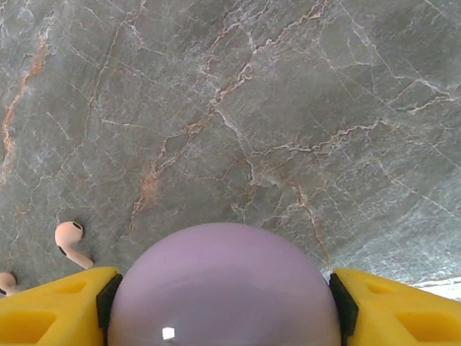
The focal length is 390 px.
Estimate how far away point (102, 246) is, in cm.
23.7
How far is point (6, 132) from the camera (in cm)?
25.1
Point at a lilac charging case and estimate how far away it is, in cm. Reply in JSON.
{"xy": [224, 326], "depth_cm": 7.4}
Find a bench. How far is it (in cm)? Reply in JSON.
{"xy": [300, 55], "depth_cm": 16.2}
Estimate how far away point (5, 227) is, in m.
0.28
